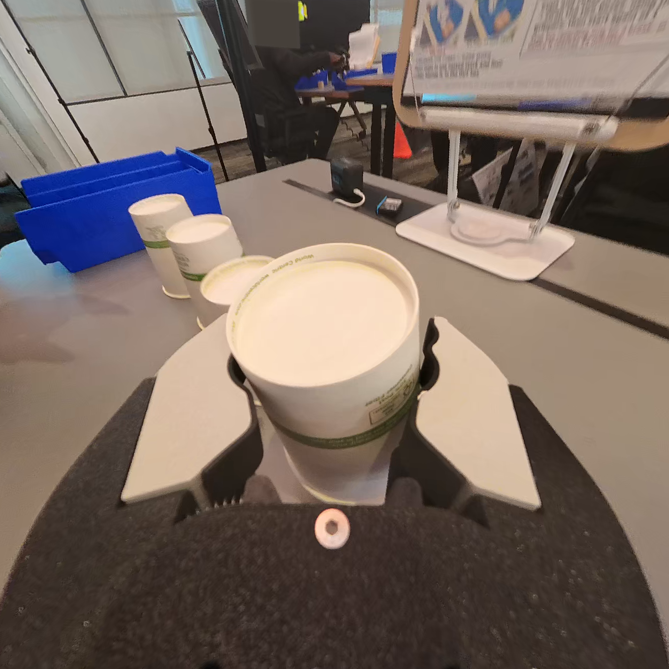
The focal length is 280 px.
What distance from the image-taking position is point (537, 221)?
42.6cm

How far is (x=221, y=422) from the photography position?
72 mm

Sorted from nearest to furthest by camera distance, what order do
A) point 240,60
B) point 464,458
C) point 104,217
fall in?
point 464,458, point 104,217, point 240,60

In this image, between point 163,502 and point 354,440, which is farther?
point 354,440

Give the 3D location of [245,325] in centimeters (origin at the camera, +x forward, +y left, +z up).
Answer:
(9.2, 2.9, 0.3)

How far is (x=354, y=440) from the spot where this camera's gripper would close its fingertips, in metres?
0.067

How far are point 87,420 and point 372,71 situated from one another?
2.786 metres

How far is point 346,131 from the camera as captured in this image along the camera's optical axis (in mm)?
4537

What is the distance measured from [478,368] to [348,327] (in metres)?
0.046

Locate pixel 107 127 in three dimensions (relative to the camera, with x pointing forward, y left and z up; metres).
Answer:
(3.624, 2.926, 2.679)

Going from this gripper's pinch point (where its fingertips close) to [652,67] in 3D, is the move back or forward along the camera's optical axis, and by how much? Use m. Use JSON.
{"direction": "forward", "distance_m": 0.088}

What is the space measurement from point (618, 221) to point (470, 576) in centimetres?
131.5

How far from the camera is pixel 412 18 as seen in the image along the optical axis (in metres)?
0.351

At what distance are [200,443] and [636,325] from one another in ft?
1.362

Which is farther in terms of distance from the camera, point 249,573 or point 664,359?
point 664,359

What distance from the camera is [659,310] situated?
0.305 m

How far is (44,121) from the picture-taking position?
316.1 centimetres

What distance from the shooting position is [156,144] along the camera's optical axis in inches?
157.81

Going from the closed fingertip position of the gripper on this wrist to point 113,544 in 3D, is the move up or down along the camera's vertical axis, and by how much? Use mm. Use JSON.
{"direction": "down", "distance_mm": 46}

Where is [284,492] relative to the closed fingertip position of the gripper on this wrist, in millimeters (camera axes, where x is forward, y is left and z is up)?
(62, 37, -125)

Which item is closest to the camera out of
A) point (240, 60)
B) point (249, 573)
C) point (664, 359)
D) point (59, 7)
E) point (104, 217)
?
point (249, 573)

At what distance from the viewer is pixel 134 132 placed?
3.802m

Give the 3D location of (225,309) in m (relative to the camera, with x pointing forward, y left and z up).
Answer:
(0.194, 0.075, 0.017)

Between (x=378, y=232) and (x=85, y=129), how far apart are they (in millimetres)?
4995

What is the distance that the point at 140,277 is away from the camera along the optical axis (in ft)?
1.425

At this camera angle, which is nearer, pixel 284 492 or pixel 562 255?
pixel 284 492

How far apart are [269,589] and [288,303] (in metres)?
0.073
